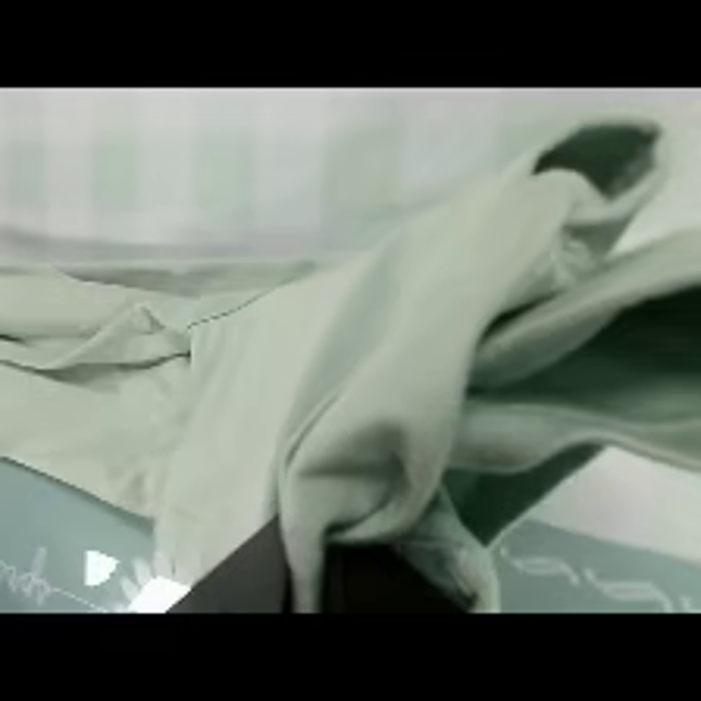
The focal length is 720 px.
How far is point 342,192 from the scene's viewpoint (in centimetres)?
32.4

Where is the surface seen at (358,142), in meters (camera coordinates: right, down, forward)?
(0.024, -0.110, 0.318)

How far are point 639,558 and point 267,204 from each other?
0.739 feet

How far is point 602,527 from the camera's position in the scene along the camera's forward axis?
28.2 cm

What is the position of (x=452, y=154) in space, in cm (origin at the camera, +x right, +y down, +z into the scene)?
(6.1, -9.7, 29.7)

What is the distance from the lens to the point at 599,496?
0.920ft

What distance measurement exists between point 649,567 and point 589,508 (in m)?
0.03

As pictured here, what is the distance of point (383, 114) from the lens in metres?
0.31

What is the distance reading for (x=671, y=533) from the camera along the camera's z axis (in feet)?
0.88

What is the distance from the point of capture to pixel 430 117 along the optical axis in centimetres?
29.9

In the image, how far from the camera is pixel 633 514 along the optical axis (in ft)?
0.90

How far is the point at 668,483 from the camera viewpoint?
26.5 cm

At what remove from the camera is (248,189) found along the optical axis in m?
0.35

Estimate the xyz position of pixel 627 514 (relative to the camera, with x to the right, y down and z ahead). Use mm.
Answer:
(124, 48, 276)

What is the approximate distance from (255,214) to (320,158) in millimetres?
44
